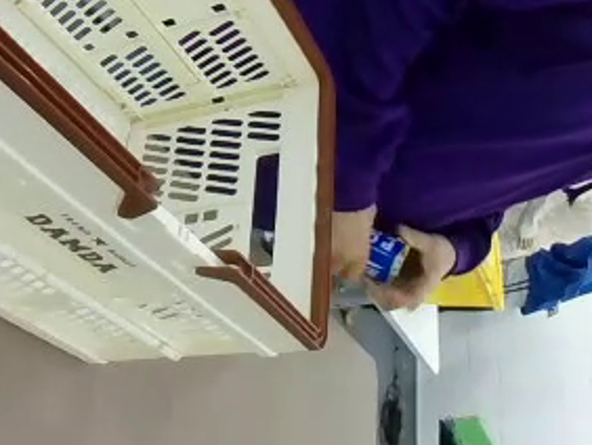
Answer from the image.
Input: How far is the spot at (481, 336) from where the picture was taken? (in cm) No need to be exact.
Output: 463 cm
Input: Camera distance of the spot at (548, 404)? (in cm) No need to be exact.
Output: 428 cm
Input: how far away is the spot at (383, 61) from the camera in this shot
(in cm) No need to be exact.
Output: 79 cm
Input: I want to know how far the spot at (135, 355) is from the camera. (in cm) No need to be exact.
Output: 57 cm
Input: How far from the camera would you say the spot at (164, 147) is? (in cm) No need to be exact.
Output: 69 cm
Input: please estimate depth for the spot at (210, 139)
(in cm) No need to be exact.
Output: 67 cm
